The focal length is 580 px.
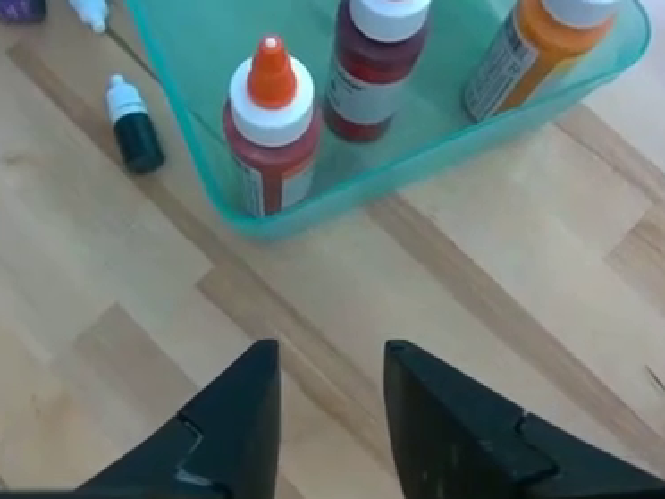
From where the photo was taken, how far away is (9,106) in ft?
0.910

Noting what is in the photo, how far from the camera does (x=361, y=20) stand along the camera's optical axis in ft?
0.668

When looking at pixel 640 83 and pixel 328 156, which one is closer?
pixel 328 156

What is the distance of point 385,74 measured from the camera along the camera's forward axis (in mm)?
224

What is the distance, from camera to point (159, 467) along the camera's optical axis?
6.0cm

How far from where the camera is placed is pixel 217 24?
297mm

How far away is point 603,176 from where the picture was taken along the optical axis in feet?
0.969

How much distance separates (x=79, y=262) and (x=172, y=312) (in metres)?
0.050

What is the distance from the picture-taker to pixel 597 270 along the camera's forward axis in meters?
0.284

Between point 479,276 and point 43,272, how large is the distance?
0.203 m

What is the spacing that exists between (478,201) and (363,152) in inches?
2.35

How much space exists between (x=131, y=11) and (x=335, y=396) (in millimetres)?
216

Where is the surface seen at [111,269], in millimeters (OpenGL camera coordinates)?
(-103, -9, -264)

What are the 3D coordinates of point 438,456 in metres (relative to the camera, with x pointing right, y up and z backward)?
(0.015, -0.030, -0.084)

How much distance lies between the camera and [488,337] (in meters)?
0.272

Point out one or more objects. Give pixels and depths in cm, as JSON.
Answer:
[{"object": "green tray", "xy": [435, 151], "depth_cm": 24.9}]

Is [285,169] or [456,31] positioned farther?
[456,31]

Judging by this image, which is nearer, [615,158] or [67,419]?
[67,419]
